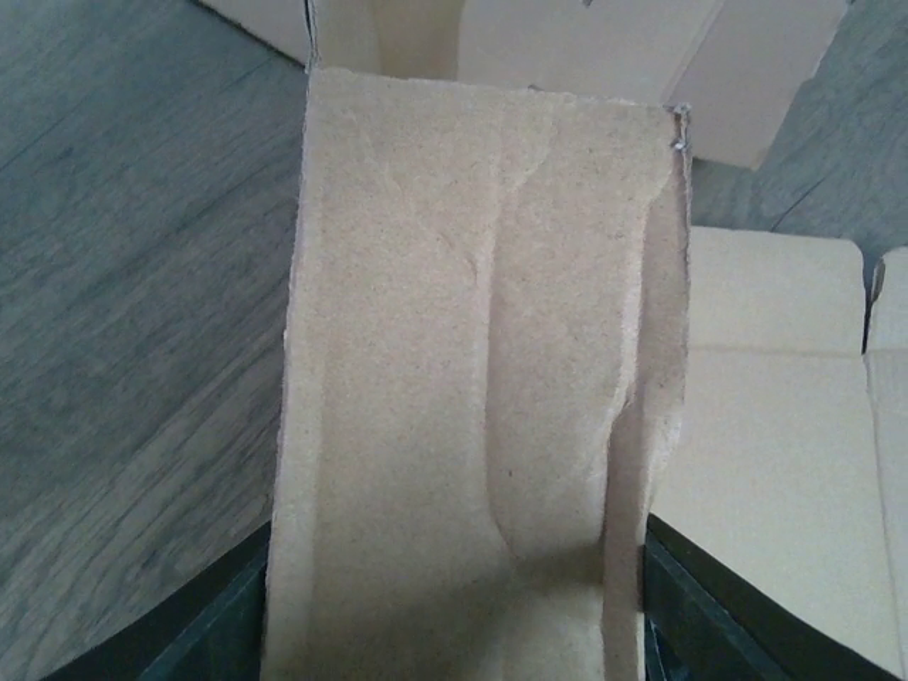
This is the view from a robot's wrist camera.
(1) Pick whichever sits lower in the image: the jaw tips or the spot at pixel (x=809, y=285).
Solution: The jaw tips.
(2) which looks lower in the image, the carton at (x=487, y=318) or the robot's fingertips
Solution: The robot's fingertips.
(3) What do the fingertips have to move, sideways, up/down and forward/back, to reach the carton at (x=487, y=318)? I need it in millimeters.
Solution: Right: 3 millimetres, up: 42 millimetres, forward: 2 millimetres.
